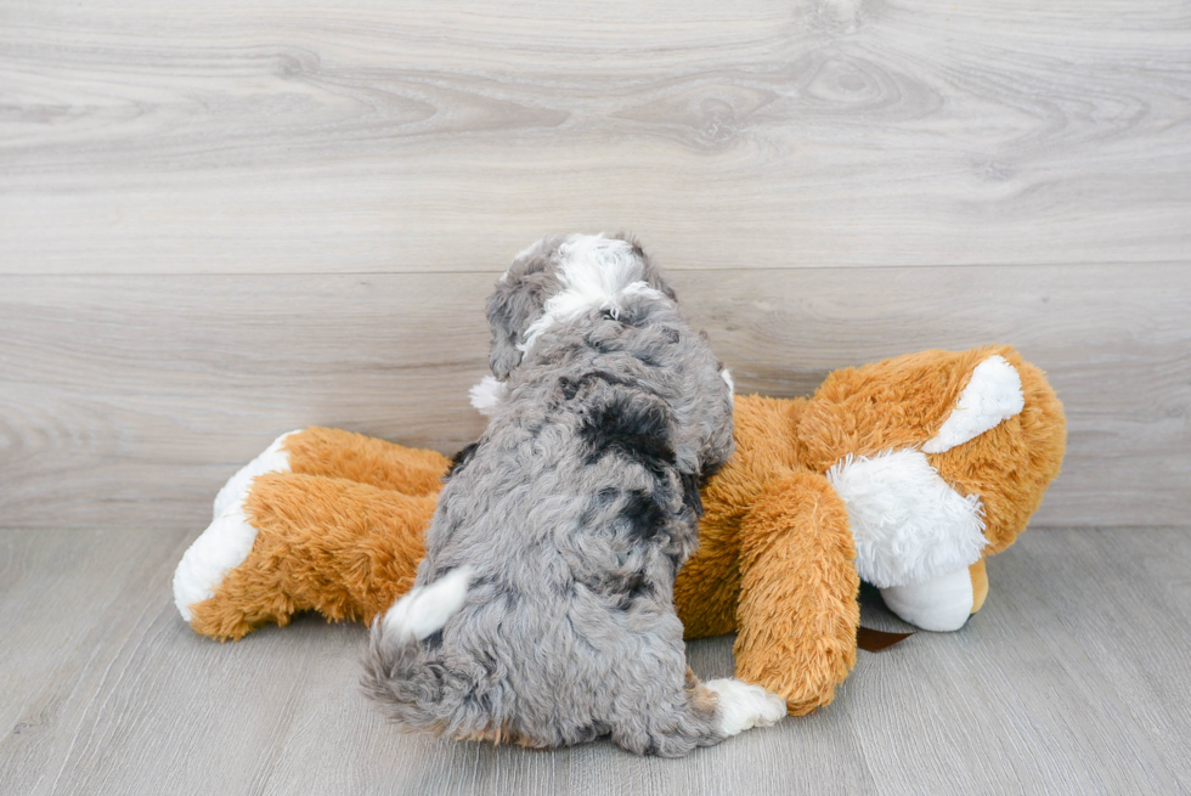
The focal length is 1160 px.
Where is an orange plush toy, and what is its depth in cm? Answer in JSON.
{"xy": [763, 517], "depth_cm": 76.8}
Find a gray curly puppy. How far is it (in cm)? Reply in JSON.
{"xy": [570, 524], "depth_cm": 66.4}
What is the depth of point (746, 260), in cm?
87.7
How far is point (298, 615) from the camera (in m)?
0.849
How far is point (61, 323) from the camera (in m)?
0.909
